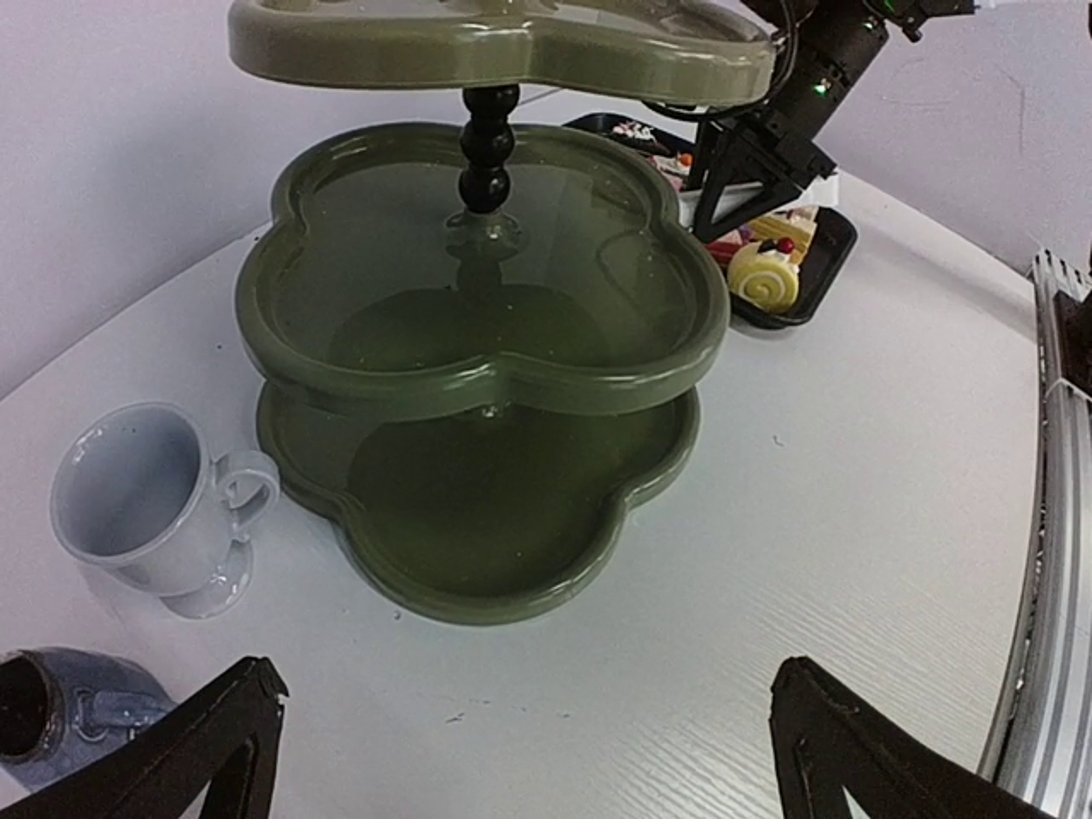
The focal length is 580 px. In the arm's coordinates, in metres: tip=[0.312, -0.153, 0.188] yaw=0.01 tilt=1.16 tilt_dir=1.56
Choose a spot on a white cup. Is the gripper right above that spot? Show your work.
White cup: pixel (145, 511)
Going straight down, the gripper lands at: (508, 776)
Error right in the picture ≈ -0.200 m
Error up in the picture ≈ 0.106 m
Picture right, in the arm's axes = (cos(yaw), sin(yaw)) = (cos(0.01), sin(0.01)) = (1.000, 0.010)
Picture up, in the arm's axes = (-sin(yaw), cos(yaw)) = (-0.010, 1.000)
Move = error right * picture right + error up * picture up = -0.200 * (1.000, 0.010) + 0.106 * (-0.010, 1.000) = (-0.201, 0.104) m
New position = tip + move = (0.312, -0.153) + (-0.201, 0.104) = (0.111, -0.049) m
Distance to move = sqrt((-0.201)^2 + 0.104^2) = 0.226 m
Lined up (within 0.02 m)? 0.226 >= 0.02, so no
